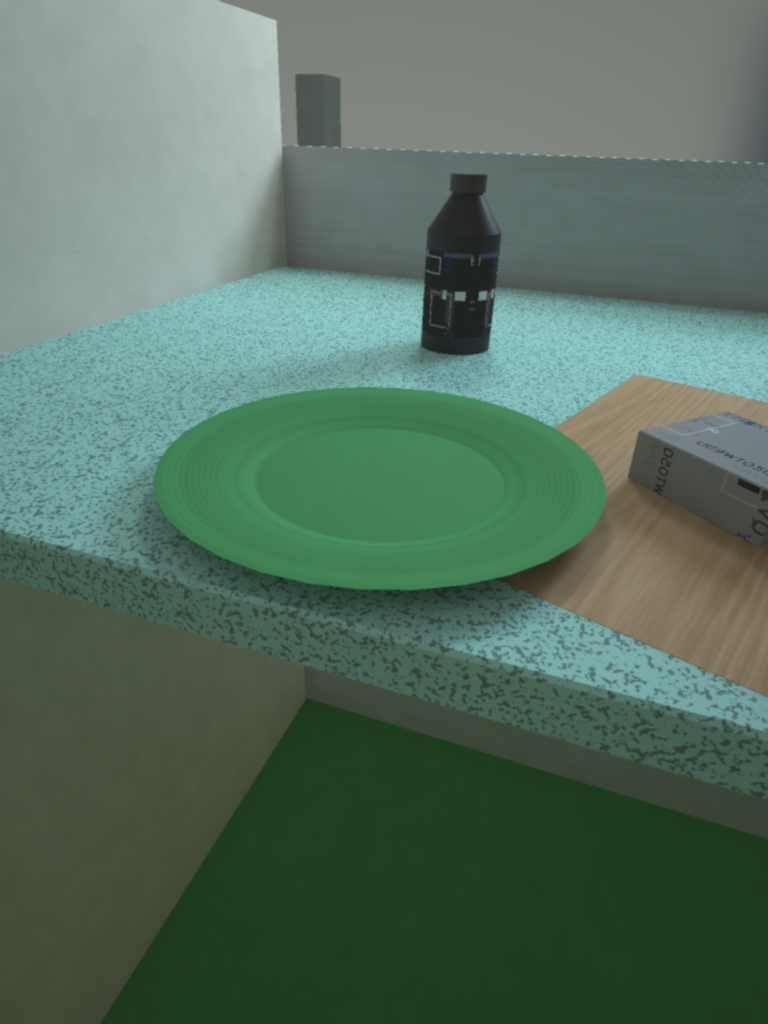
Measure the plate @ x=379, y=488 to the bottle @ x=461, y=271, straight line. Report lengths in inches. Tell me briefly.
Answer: roughly 11 inches
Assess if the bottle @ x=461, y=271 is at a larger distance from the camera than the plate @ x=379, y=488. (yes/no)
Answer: Yes
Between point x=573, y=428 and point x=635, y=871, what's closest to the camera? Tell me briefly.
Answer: Closer: point x=573, y=428
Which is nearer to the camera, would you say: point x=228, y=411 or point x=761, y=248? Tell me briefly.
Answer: Point x=228, y=411 is closer to the camera.
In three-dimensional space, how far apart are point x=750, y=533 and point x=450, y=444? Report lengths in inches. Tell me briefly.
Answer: Close to 7 inches.
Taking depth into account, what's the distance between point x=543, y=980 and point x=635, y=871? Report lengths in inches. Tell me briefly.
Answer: The distance is about 10 inches.
